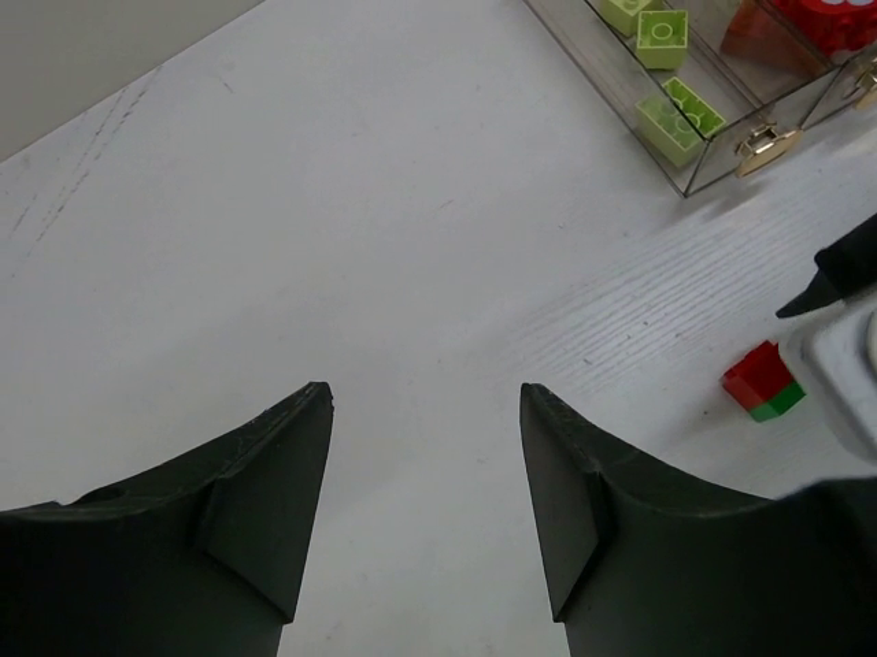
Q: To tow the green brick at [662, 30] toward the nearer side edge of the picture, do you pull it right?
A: yes
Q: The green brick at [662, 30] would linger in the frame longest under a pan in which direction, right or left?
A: right
